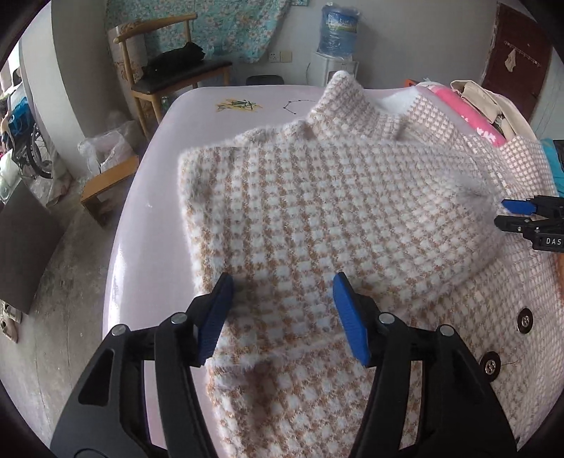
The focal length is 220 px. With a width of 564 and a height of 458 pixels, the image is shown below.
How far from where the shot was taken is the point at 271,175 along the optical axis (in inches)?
6.76

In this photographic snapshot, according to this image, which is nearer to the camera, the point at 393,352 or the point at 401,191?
the point at 393,352

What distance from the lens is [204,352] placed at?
69 mm

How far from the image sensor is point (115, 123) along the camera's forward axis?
0.906 meters

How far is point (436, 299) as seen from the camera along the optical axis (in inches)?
4.79

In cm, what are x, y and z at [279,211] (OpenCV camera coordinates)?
(-0.3, -1.0, 15.8)

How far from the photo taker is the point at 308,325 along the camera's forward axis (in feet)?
0.376

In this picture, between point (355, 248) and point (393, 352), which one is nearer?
point (393, 352)

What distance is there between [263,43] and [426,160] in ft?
4.783

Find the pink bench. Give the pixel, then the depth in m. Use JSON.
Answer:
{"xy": [148, 217], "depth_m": 0.166}

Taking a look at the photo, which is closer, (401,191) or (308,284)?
(308,284)

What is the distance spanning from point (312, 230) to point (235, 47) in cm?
153.4

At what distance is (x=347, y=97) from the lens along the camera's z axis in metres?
0.236

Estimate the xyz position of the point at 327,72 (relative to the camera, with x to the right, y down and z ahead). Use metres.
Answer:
(0.294, -1.020, 1.164)

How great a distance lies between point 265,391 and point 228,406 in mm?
22

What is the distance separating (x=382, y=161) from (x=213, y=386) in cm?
22.6

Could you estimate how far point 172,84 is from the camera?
62.0 centimetres

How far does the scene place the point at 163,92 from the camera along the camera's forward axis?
2.012 feet
